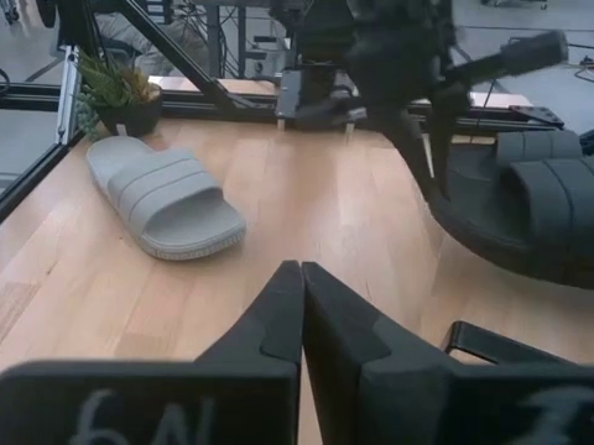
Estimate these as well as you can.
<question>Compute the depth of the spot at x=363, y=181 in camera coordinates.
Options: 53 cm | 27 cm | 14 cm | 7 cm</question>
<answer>53 cm</answer>
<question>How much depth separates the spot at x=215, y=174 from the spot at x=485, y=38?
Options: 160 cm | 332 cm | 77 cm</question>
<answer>332 cm</answer>
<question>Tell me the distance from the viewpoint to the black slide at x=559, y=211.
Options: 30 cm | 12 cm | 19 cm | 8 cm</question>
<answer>30 cm</answer>
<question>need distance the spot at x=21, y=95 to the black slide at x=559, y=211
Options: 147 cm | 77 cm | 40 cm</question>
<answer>77 cm</answer>
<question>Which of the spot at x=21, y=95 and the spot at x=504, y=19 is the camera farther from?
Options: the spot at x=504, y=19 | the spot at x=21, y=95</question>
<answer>the spot at x=504, y=19</answer>
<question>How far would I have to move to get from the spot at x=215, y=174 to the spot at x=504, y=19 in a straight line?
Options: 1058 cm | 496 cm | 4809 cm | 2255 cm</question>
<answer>496 cm</answer>
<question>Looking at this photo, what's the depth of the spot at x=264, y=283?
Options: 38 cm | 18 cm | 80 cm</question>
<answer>38 cm</answer>
